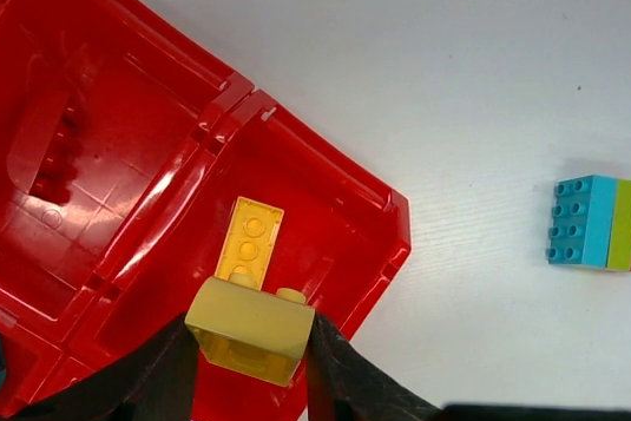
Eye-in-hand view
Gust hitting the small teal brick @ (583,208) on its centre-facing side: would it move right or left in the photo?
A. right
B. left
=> A. right
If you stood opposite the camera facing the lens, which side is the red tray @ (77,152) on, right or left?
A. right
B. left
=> A. right
